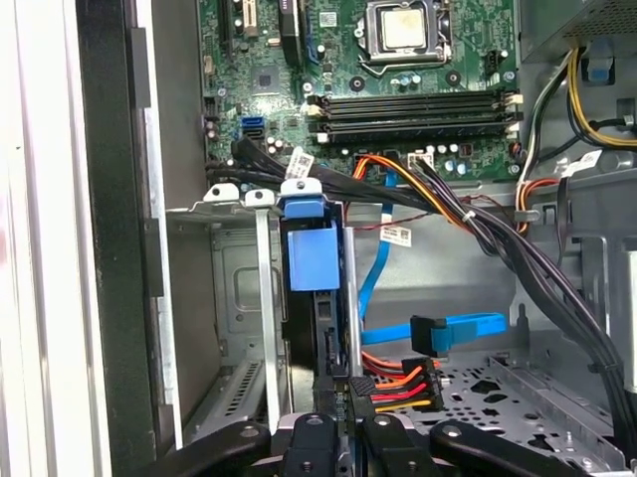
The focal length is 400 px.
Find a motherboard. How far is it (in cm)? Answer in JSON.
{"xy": [410, 79], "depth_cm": 30.8}
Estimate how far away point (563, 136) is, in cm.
31.8
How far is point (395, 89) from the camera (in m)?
0.309
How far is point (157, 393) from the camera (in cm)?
16.1
